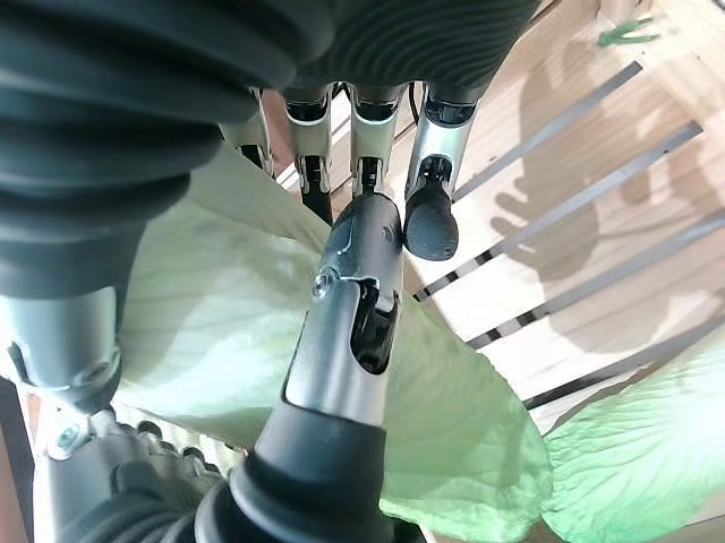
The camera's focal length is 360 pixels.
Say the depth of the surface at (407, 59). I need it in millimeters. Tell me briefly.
The surface at (407, 59) sits 72 millimeters from the camera.

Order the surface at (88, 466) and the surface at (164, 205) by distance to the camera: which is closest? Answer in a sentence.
Weighing the surface at (88, 466) against the surface at (164, 205) for camera distance, the nearer is the surface at (164, 205).

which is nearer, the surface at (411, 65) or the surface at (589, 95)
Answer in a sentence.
Weighing the surface at (411, 65) against the surface at (589, 95) for camera distance, the nearer is the surface at (411, 65).

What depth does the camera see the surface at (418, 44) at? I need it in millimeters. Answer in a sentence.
From where the picture was taken, the surface at (418, 44) is about 68 millimeters away.

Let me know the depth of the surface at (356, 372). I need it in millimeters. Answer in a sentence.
The distance from the camera to the surface at (356, 372) is 73 millimeters.

